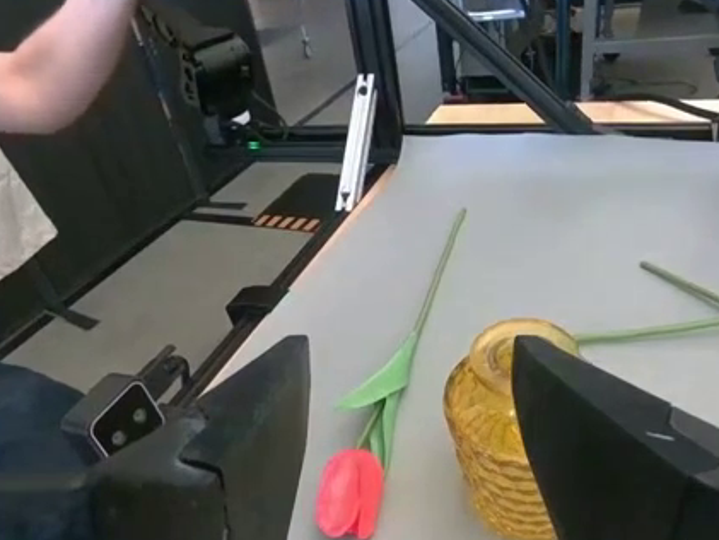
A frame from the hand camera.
How far off is point (504, 284) from whoever took this picture? Don't use digits. Answer: Seventeen inches
depth from camera for point (214, 113)
Don't use digits. Answer: Twenty-eight inches
please estimate depth for point (263, 207)
Don't use digits. Answer: Ninety-seven inches
depth of point (152, 113)
Don't use digits. Answer: Ninety-two inches
What distance is point (190, 69) from the camera at? Don't use digits. Answer: Twenty-five inches
what depth is point (342, 340) at
Don't use digits. Answer: Sixteen inches
Depth to point (646, 388), please. Don't use digits. Answer: Thirteen inches
